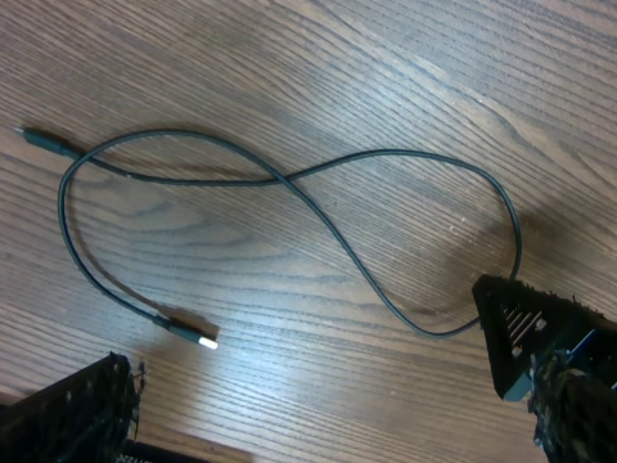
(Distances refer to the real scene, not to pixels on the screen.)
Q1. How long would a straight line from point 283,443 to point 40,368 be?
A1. I'd say 0.203 metres.

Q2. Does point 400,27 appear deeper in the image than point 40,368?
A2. No.

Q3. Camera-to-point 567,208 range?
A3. It's 0.315 metres away.

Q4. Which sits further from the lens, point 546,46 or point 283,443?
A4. I'd go with point 283,443.

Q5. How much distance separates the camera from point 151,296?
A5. 0.321 metres, roughly.

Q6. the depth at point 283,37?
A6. Close to 0.272 metres.

